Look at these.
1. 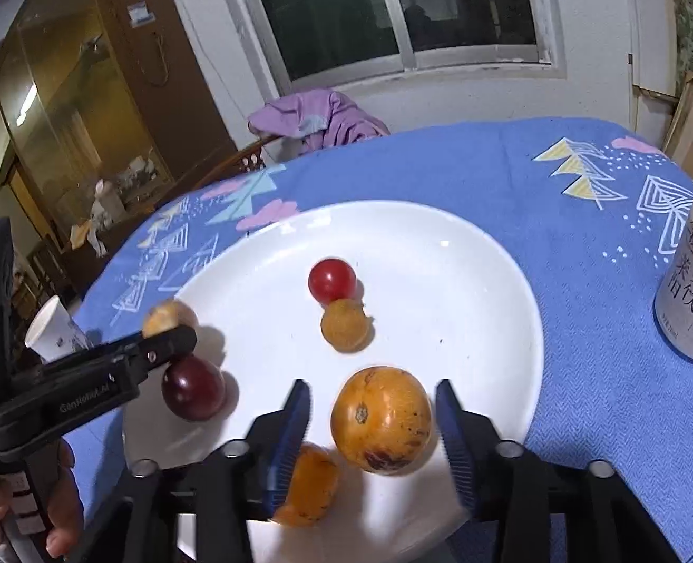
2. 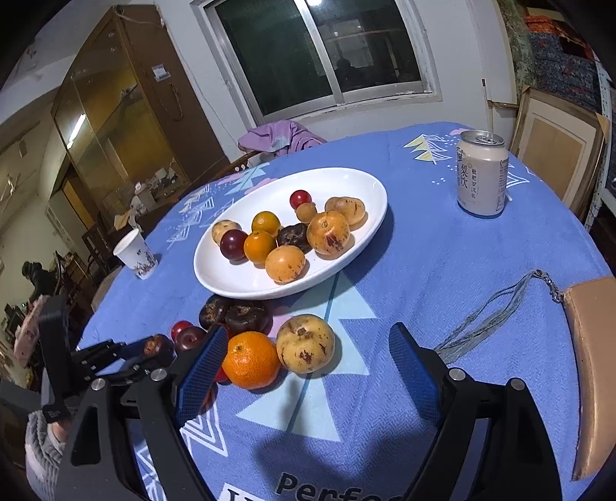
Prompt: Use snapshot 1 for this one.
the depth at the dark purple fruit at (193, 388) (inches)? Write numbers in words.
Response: Six inches

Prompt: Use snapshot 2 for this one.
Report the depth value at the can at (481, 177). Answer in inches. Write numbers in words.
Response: Seven inches

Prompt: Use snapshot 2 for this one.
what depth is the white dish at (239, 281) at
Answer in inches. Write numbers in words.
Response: Ten inches

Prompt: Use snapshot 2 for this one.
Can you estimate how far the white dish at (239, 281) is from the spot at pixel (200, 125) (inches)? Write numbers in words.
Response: Fifty-five inches

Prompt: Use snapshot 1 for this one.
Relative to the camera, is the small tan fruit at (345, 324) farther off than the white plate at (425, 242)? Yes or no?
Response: No

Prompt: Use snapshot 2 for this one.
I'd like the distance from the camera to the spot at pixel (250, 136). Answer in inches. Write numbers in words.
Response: Forty-two inches

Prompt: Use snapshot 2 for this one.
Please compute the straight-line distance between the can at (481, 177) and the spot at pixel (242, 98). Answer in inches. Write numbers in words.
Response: Sixty inches

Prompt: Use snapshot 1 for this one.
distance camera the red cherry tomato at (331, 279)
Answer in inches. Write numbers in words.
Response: Eight inches

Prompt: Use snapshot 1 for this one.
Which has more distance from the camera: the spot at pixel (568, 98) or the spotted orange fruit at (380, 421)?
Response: The spot at pixel (568, 98)

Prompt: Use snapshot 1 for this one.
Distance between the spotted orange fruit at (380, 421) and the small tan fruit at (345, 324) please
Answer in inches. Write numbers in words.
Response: Three inches

